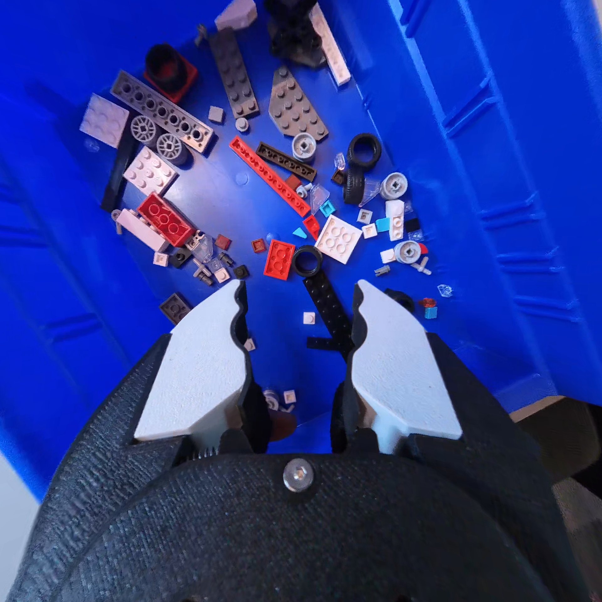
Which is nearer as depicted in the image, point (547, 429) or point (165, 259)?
point (165, 259)

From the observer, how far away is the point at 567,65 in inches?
2.83

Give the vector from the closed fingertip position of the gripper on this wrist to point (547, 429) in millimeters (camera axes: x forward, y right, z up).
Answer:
(122, 260, -144)

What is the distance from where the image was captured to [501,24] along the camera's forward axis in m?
0.080

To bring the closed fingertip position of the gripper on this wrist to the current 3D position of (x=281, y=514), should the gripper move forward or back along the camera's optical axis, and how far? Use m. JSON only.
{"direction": "back", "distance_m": 0.100}

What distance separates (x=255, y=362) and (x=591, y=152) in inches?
7.25

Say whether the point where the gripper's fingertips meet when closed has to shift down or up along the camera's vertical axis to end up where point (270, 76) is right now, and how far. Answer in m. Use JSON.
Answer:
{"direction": "up", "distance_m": 0.129}

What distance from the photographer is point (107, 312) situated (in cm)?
13.7

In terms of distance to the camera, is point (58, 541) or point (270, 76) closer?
point (58, 541)

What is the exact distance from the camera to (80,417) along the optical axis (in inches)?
4.09

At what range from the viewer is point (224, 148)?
0.534ft

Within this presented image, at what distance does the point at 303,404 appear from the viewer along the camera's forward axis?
18.7cm

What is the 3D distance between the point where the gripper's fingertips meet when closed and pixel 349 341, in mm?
61

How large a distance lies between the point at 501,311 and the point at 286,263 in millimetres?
128

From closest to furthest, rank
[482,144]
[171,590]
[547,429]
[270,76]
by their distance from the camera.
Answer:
[171,590], [482,144], [270,76], [547,429]

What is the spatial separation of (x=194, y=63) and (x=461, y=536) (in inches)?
9.29

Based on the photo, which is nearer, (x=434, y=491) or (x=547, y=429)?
(x=434, y=491)

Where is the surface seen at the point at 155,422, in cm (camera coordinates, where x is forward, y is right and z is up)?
(6.3, -3.6, -3.0)

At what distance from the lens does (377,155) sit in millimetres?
153

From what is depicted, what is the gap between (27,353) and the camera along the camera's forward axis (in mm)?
98

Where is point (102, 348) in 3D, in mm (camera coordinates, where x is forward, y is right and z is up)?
(125, -98, -24)

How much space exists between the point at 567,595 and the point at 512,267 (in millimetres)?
116

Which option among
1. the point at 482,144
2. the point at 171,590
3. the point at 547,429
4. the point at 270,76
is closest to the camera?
the point at 171,590

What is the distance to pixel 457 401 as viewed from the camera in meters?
0.067

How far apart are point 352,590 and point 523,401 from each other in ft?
0.496

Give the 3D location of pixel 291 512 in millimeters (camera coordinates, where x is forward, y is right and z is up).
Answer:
(45, -2, -37)

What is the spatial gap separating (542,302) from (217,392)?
0.457 ft
